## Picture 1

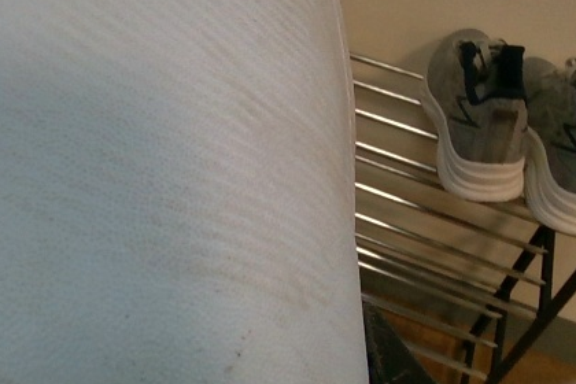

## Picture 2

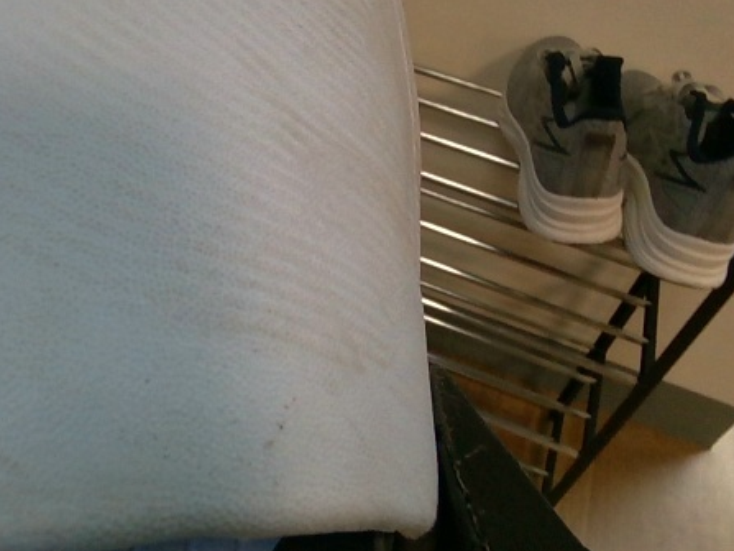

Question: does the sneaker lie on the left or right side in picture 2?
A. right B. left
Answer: A

